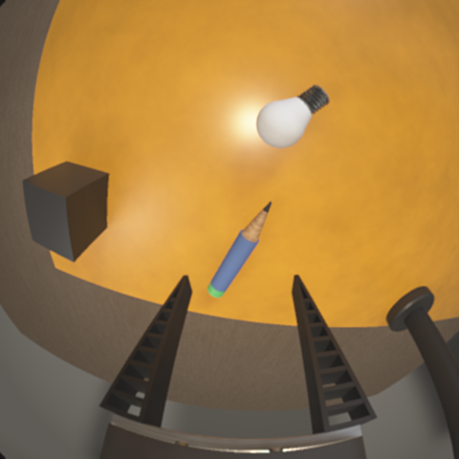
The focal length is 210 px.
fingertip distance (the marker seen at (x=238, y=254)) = 3.4 centimetres
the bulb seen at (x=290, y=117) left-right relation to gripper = right
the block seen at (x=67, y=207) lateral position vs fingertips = 11.9 centimetres left
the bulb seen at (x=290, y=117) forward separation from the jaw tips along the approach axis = 2.1 centimetres
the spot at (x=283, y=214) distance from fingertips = 6.9 centimetres
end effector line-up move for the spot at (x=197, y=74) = 3.1 centimetres left / 14.4 centimetres up
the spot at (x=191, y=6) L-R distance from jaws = 3.7 centimetres left
